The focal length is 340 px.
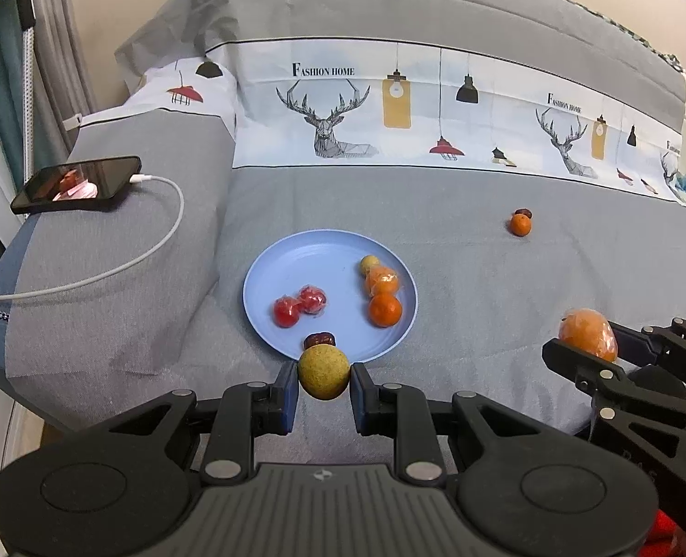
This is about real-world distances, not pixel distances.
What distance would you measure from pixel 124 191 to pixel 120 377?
0.181 meters

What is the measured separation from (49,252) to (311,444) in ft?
1.000

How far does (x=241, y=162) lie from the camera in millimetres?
594

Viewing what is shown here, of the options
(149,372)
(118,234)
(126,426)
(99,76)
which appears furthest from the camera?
(99,76)

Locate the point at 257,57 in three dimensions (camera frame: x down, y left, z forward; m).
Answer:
(-0.445, 0.164, 0.565)

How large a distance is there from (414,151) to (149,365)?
62.3 centimetres

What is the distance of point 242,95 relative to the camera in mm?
608

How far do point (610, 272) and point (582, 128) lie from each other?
1.604ft

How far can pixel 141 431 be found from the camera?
0.073m

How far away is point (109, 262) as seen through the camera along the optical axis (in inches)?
9.41

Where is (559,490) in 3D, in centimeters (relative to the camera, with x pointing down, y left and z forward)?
(4.0, -4.2, 4.6)

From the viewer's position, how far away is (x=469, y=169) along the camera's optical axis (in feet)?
2.107

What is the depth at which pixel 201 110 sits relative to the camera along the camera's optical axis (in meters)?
0.468

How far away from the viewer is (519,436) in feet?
0.223

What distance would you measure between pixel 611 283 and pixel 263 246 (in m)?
0.578

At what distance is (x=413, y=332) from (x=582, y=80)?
84.3 centimetres

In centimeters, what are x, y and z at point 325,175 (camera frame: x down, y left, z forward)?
(-18.4, 3.0, 58.9)

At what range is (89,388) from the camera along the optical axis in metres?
0.180

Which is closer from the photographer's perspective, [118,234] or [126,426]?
[126,426]

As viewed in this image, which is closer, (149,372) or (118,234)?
(149,372)

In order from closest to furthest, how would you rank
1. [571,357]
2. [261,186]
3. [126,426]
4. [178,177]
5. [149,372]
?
[126,426]
[571,357]
[149,372]
[178,177]
[261,186]

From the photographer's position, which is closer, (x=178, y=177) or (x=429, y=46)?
(x=178, y=177)

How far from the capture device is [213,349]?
0.318 m
